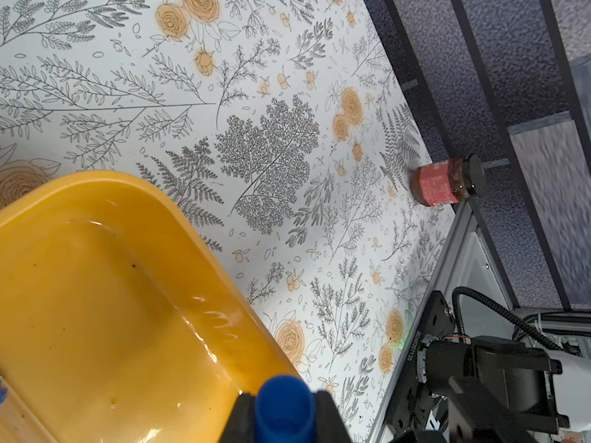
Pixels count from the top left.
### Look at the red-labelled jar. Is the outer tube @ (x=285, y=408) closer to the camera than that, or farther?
Closer

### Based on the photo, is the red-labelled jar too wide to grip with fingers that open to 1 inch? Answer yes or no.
Yes

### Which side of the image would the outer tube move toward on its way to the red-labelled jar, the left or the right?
Right

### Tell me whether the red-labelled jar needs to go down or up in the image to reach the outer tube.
Down

